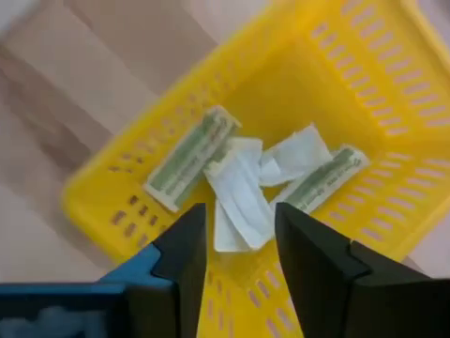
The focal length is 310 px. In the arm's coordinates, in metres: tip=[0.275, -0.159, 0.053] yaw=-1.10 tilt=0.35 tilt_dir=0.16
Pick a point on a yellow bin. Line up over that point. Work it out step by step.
Yellow bin: pixel (445, 84)
Spot straight below the gripper: (227, 199)
Offset right in the image ≈ 0.090 m
Offset up in the image ≈ 0.053 m
Image right, in the arm's axes = (cos(yaw), sin(yaw)) = (cos(-1.10), sin(-1.10)) = (0.454, -0.891)
Image up, in the arm's axes = (-sin(yaw), cos(yaw)) = (0.891, 0.454)
Move = offset right * image right + offset up * image up = 0.090 * (0.454, -0.891) + 0.053 * (0.891, 0.454) = (0.088, -0.056) m
Target = tip + move = (0.275, -0.159) + (0.088, -0.056) = (0.363, -0.215) m
Length of the move = sqrt(0.088^2 + (-0.056)^2) = 0.104 m
Lined up before moving (within 0.02 m)? 0.104 >= 0.02, so no
